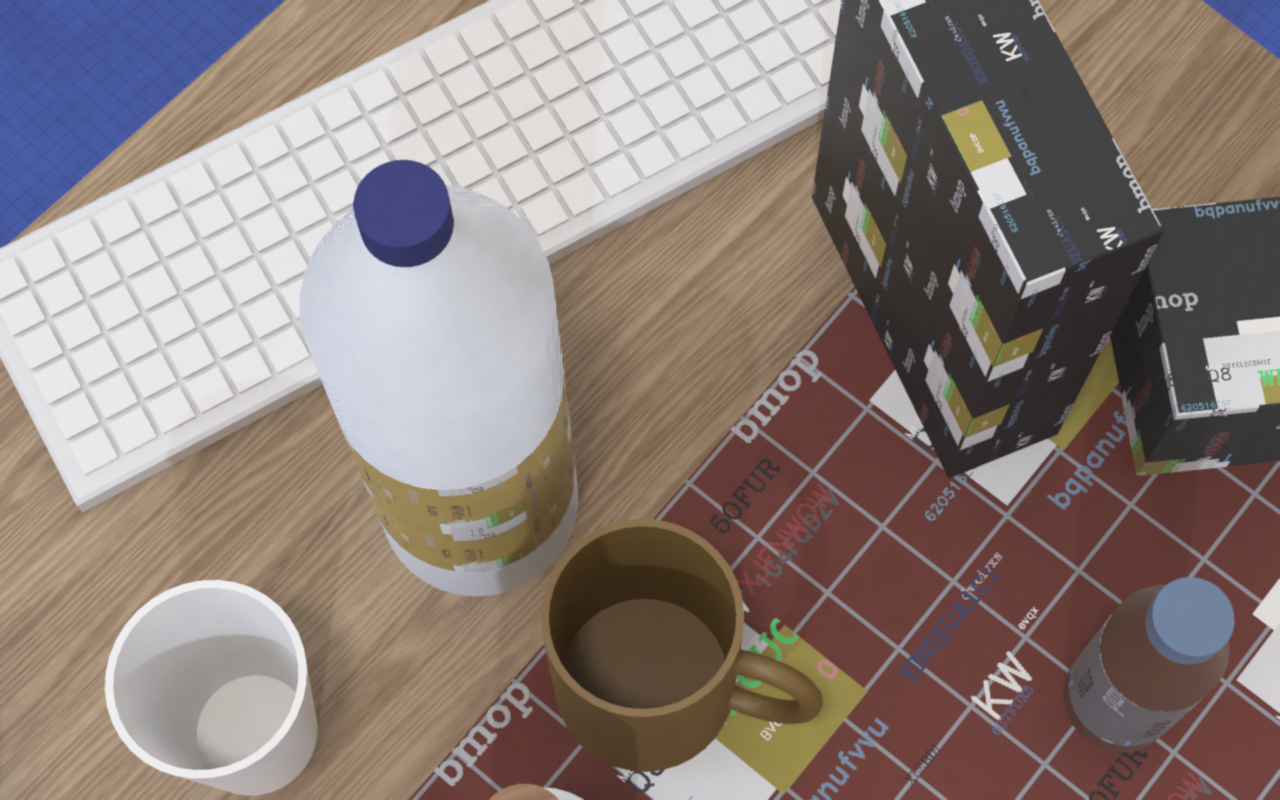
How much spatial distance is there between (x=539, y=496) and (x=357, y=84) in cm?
26.1

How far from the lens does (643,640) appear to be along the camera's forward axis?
945 mm

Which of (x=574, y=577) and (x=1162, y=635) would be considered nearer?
(x=1162, y=635)

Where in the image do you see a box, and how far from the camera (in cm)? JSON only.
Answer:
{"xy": [977, 214], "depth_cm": 78.8}

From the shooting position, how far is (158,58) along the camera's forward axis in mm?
1906

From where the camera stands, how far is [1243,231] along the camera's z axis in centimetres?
92.3

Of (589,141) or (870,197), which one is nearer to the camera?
(870,197)

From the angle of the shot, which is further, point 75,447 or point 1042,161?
point 75,447

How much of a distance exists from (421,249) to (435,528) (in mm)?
207

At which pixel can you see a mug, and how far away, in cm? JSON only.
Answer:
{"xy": [655, 647], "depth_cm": 94.4}

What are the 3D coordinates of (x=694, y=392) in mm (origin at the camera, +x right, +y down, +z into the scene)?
(25, -3, 989)

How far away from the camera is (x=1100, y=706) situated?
34.85 inches

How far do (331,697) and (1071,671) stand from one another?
316 mm

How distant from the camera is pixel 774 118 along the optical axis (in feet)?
3.35

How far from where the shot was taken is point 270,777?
88.5 centimetres

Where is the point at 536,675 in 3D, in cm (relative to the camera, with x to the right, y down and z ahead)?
(-4.5, 11.9, 94.5)

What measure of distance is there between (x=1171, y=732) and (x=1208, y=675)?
0.363 feet

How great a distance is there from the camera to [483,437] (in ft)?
2.52

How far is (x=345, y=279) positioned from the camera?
716mm
